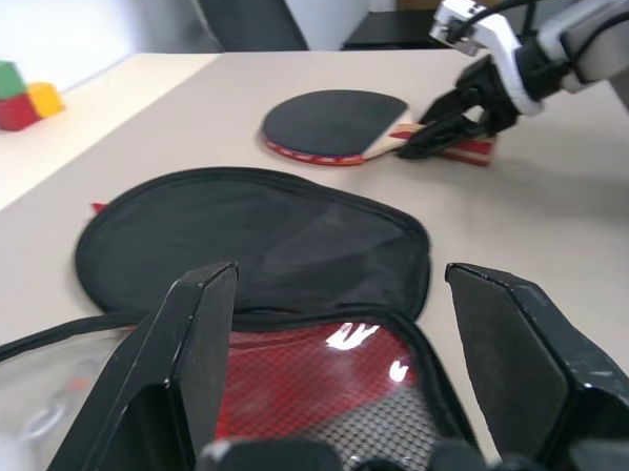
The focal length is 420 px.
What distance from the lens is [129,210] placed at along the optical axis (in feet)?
1.21

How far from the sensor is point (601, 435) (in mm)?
59

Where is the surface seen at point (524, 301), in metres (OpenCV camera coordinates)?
(0.038, 0.012, 0.074)

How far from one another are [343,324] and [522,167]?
0.26 meters

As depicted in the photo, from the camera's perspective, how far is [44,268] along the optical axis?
0.34 metres

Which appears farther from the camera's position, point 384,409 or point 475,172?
point 475,172

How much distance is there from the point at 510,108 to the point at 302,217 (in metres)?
0.20

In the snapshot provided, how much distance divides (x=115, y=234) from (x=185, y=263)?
0.256ft

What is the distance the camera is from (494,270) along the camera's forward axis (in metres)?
0.09

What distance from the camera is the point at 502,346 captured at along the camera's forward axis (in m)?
0.08

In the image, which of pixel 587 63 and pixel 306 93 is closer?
pixel 587 63

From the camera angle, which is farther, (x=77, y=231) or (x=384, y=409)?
(x=77, y=231)

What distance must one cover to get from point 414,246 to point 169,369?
0.27m

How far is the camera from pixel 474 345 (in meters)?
0.09

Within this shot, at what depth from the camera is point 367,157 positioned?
16.69 inches

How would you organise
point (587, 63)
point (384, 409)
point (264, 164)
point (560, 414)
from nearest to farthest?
point (560, 414) → point (384, 409) → point (587, 63) → point (264, 164)

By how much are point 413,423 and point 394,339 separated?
0.05 m

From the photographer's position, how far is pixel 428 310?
268 mm

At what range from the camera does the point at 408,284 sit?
28.0 cm

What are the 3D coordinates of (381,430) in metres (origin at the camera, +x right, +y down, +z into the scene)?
(0.031, 0.092, 0.192)

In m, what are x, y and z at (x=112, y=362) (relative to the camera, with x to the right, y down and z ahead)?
(-0.032, 0.020, 0.063)

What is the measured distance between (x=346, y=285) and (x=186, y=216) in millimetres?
162

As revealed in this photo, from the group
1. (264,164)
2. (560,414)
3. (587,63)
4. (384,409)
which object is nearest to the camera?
(560,414)
